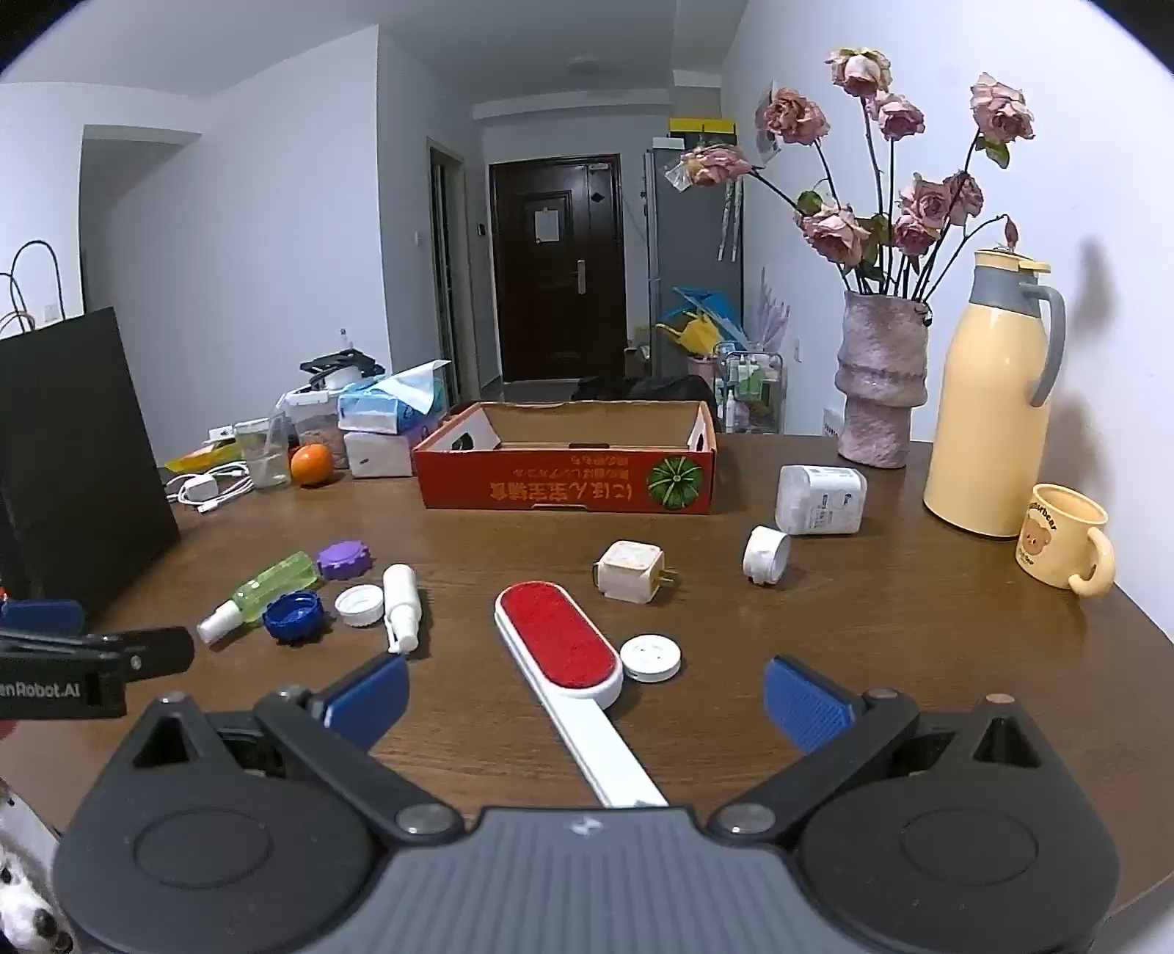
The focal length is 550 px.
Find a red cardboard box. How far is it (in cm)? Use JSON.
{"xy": [585, 455], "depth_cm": 56.1}
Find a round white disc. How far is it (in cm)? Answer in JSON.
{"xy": [650, 657], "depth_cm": 35.8}
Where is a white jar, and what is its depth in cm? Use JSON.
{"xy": [817, 498], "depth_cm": 49.8}
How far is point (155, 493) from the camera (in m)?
0.552
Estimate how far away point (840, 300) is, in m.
1.439
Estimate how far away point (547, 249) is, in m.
4.479
